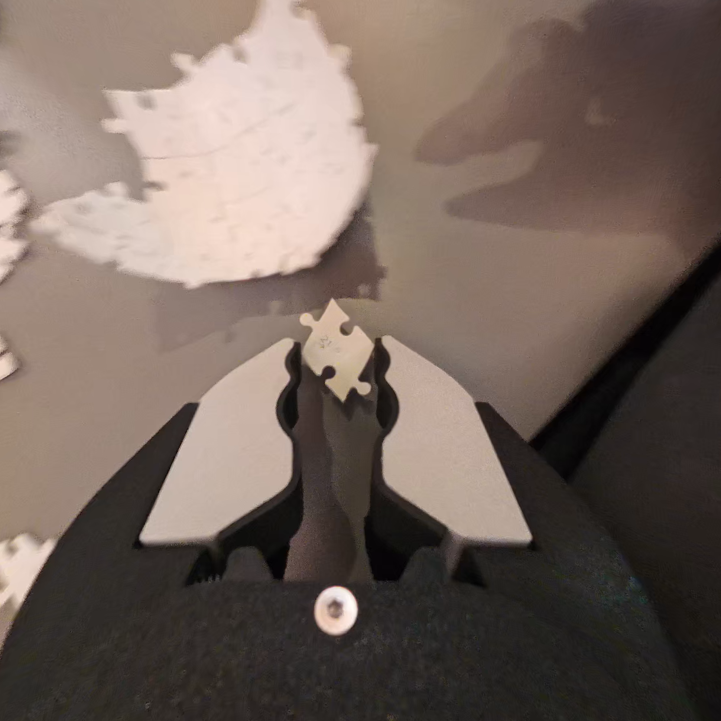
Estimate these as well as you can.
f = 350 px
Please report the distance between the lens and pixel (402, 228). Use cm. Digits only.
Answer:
16.5
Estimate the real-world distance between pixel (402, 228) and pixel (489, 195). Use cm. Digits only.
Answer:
4.2
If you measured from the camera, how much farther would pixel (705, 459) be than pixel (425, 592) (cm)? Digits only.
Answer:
5.8
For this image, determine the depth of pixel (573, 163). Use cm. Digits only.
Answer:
16.6
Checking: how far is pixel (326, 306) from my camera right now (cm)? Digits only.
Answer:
15.9
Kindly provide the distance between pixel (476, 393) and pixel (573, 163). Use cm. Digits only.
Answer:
11.5
